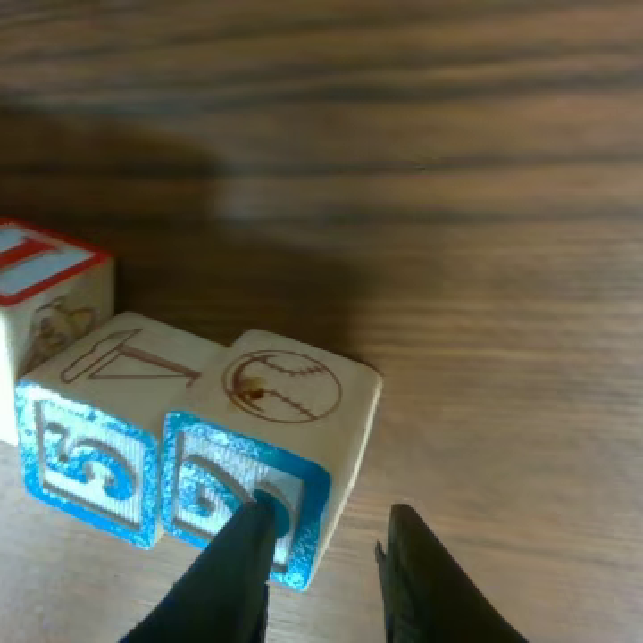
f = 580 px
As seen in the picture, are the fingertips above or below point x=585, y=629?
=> Above.
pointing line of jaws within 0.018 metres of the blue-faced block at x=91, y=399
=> No.
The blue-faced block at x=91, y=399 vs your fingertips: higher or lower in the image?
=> Higher.
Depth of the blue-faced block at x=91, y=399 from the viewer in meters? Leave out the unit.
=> 0.098
